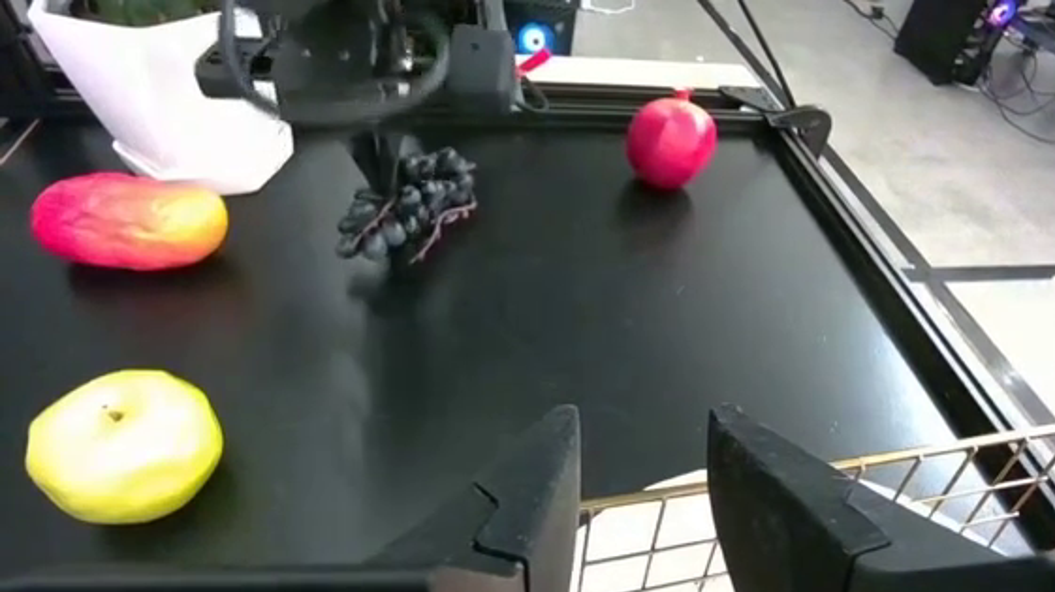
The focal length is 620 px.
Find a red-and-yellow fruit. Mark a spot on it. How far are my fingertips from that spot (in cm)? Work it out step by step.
Where the fingertips would meet: at (659, 435), depth ≈ 10.9 cm
Red-and-yellow fruit: at (115, 218), depth ≈ 39.4 cm
Forward = object depth - fingertip depth = 39.4 - 10.9 = 28.5 cm
Right of the fingertips ≈ -32.5 cm
Down from the fingertips ≈ -9.1 cm
Total distance = √(forward² + right² + down²) = √(28.5² + (-32.5)² + (-9.1)²) = 44.2 cm
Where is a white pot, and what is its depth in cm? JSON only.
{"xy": [198, 140], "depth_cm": 45.6}
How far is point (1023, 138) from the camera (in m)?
2.709
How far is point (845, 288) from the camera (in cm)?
51.9
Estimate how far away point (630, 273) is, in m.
0.496
